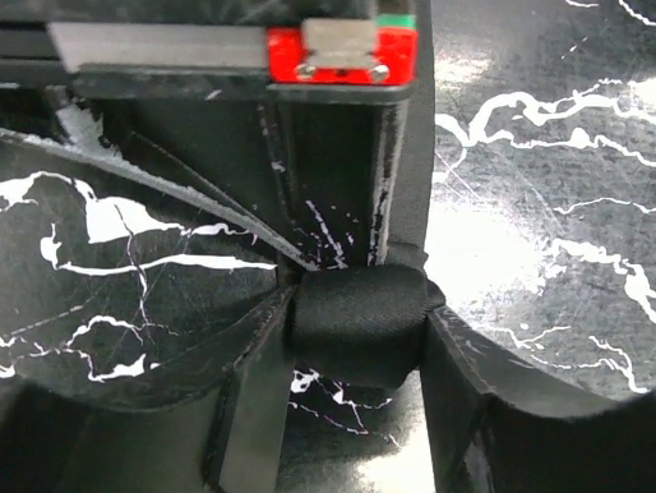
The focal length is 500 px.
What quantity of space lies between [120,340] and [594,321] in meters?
0.154

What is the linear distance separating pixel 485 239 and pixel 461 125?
0.039m

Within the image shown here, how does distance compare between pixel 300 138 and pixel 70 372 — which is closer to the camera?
pixel 300 138

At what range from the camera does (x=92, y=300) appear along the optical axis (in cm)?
14.9

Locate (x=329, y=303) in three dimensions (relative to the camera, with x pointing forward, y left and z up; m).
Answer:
(0.128, -0.001, -0.015)

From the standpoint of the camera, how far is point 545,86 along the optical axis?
169 millimetres

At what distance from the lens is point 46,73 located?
0.260ft

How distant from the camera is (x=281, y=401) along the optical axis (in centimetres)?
12.0

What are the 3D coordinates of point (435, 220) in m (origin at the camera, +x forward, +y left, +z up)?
(0.162, -0.036, 0.009)

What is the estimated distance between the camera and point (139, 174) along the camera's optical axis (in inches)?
4.21

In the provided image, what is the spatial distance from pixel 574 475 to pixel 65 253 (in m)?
0.144

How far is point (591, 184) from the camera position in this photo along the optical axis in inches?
6.67

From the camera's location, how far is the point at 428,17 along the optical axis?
0.530 ft

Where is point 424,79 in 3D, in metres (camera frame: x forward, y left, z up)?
(0.162, -0.032, 0.055)

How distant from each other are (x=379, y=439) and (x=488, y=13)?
0.486 ft

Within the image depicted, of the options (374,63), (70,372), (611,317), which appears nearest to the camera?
(374,63)

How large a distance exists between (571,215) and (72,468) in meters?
0.168

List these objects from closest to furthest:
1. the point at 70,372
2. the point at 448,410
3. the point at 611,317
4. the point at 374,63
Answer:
the point at 374,63, the point at 448,410, the point at 70,372, the point at 611,317

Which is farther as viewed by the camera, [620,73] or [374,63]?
[620,73]

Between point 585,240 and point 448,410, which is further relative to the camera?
point 585,240

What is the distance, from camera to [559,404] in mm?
68

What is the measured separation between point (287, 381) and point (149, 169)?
0.061 metres

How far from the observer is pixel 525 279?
165 mm
